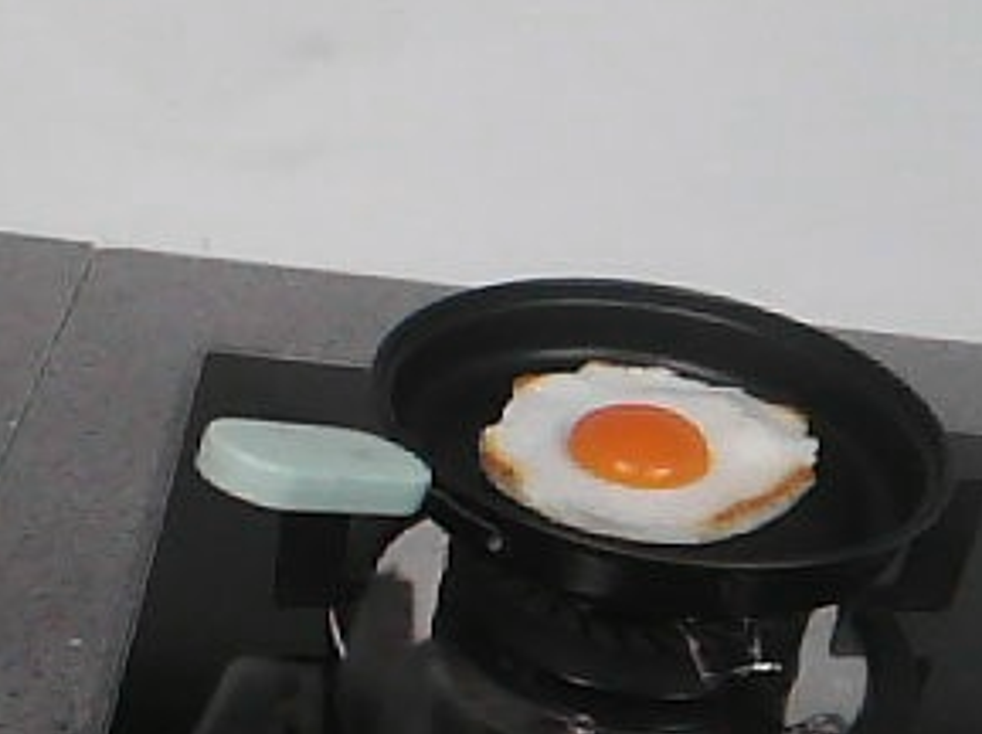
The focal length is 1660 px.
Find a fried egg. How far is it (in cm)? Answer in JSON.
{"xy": [647, 457], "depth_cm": 47.6}
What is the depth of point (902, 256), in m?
0.746
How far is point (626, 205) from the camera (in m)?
0.741
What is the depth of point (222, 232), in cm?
75.6
